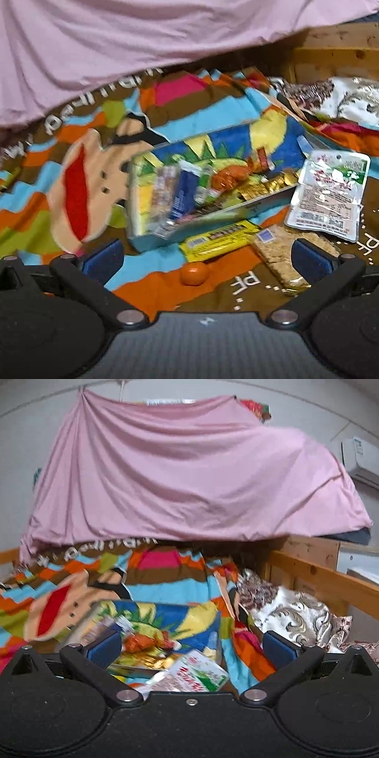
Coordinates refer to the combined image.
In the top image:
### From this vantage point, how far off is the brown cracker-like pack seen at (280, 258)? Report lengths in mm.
around 280 mm

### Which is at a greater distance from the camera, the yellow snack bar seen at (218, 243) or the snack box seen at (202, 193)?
the snack box

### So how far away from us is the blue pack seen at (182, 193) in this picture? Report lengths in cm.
around 43 cm

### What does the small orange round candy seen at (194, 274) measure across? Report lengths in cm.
around 3 cm

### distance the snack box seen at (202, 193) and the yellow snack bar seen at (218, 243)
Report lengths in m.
around 0.09 m

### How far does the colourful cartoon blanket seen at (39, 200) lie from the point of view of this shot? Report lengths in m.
around 0.41 m

